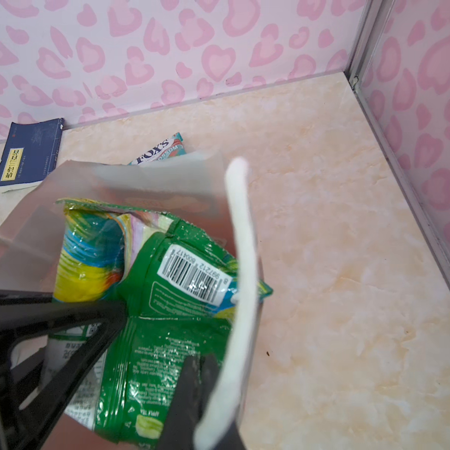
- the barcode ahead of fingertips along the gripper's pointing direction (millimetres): 43
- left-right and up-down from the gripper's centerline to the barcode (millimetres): left by 0 and up by 8
